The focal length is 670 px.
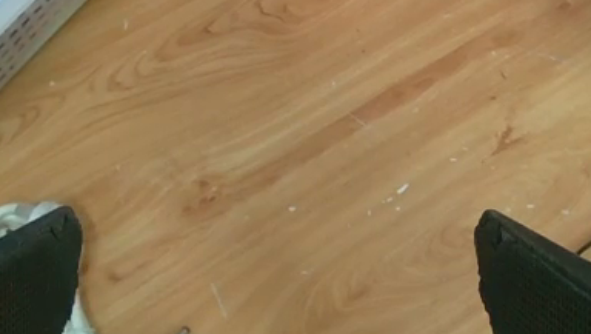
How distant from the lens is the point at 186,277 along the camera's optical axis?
405mm

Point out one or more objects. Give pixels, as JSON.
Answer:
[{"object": "white basket", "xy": [16, 46]}]

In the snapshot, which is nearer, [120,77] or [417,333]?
[417,333]

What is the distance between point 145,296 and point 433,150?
20.1 centimetres

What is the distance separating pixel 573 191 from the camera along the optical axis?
42.1cm

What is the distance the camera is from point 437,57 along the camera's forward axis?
448mm

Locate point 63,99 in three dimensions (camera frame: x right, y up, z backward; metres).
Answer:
(-0.155, 0.046, -0.438)

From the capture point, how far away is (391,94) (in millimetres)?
440

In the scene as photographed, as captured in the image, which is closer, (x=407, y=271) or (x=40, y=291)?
(x=40, y=291)

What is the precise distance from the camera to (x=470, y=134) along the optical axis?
43.2cm

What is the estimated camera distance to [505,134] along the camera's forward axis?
432 mm

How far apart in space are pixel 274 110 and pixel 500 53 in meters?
0.158

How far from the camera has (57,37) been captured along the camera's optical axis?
452 mm

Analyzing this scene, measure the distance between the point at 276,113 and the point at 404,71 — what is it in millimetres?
90

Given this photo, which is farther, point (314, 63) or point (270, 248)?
point (314, 63)

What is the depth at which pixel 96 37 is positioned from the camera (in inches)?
17.79

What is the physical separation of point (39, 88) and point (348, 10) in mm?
218

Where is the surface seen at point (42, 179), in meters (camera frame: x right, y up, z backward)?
(-0.163, -0.008, -0.423)
